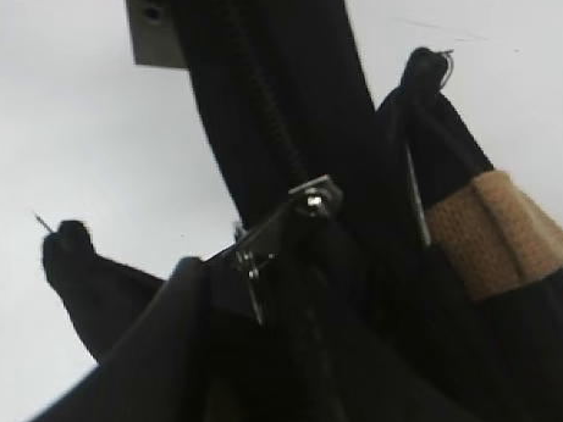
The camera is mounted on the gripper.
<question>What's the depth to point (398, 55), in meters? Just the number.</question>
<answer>0.345</answer>
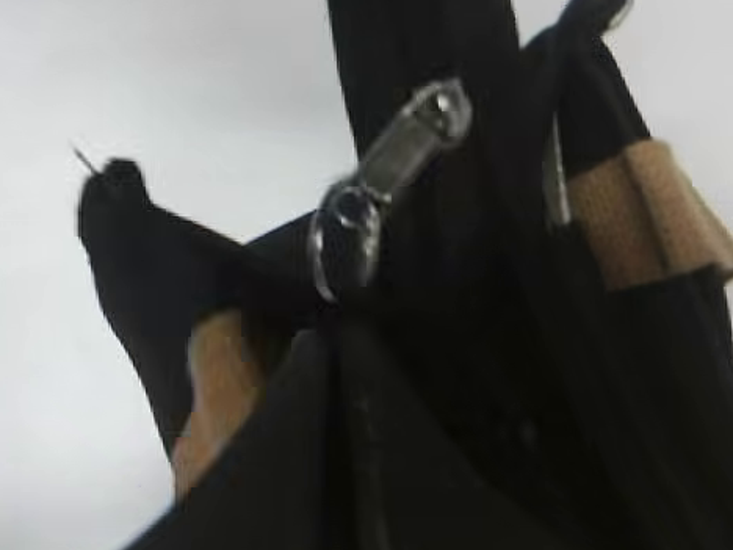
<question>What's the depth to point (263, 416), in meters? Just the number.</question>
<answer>0.092</answer>
